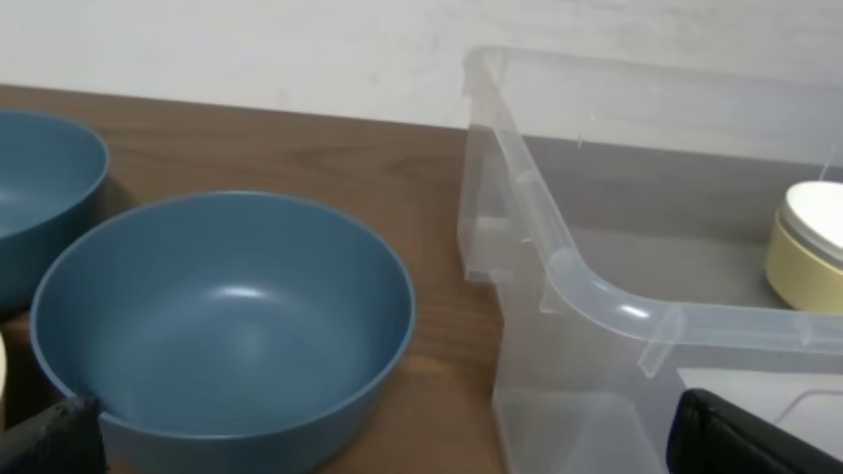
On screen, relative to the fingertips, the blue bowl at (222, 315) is higher.
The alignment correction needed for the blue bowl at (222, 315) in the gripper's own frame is 8.8 centimeters left and 13.0 centimeters down.
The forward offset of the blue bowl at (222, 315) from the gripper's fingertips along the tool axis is 21.0 centimeters.
